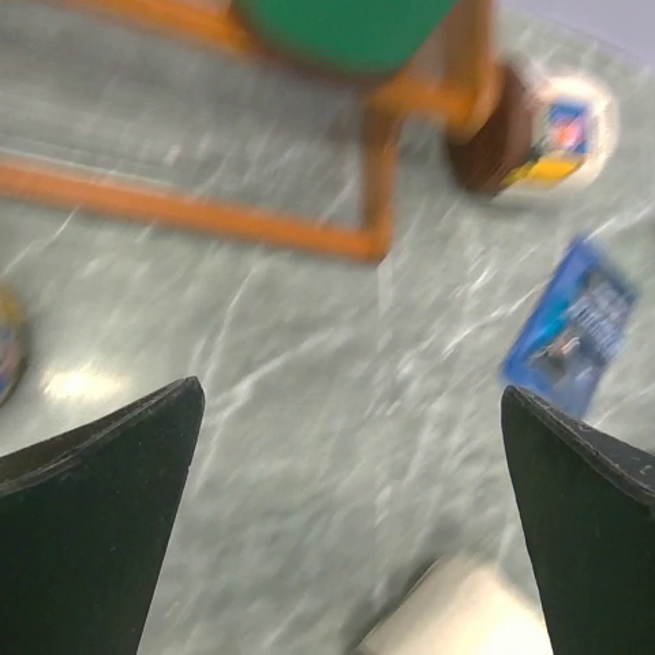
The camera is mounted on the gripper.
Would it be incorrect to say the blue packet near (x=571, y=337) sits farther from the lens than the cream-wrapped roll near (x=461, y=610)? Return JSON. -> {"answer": "no"}
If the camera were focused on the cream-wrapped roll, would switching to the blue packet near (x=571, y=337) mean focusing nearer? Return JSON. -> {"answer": "no"}
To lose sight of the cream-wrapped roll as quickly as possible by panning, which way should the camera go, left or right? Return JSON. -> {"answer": "left"}
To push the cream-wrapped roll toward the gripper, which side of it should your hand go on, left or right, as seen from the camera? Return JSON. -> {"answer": "right"}
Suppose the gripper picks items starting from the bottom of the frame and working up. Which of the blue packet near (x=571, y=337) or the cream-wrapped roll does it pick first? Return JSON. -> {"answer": "the cream-wrapped roll"}
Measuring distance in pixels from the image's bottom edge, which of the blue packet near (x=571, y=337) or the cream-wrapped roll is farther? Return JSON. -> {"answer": "the blue packet"}
